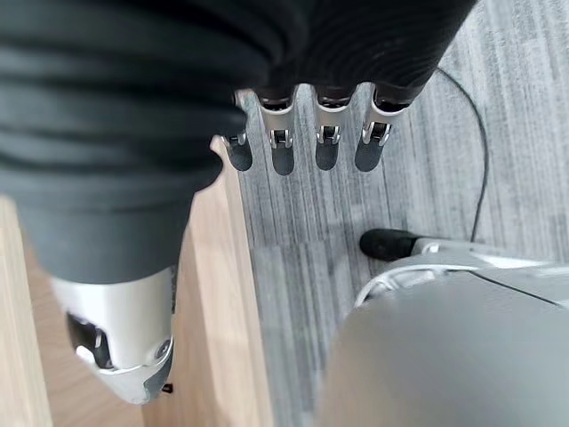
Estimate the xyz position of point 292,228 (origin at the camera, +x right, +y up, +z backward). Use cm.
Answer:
(5.3, -0.1, -66.1)

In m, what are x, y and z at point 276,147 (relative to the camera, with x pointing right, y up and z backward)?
(0.004, 0.051, -0.176)

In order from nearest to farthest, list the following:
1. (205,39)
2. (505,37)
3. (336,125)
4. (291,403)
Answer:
(205,39) → (336,125) → (505,37) → (291,403)

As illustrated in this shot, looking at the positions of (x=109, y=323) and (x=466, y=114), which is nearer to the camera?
(x=109, y=323)

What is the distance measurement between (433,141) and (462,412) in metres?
0.57

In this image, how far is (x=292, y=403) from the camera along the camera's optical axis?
2.230 feet

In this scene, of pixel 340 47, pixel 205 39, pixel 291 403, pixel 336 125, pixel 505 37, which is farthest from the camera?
pixel 291 403

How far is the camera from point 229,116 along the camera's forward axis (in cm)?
6.3

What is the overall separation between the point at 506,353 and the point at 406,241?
469 mm

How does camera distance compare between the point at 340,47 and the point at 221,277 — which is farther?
the point at 221,277

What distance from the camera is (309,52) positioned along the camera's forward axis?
0.07 meters

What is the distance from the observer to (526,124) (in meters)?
0.49

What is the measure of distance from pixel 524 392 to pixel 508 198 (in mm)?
561

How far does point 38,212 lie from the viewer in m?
0.05

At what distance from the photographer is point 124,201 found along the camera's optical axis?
5.6 centimetres

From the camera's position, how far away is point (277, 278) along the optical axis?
68.0 cm

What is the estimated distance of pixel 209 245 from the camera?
664mm

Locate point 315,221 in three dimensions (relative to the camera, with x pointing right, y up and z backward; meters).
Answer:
(0.103, 0.015, -0.641)

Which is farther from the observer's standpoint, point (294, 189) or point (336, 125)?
point (294, 189)

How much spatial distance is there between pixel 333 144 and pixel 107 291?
158mm

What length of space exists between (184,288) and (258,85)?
690mm

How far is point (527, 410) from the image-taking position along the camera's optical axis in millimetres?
82

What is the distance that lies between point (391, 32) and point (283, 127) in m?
0.09
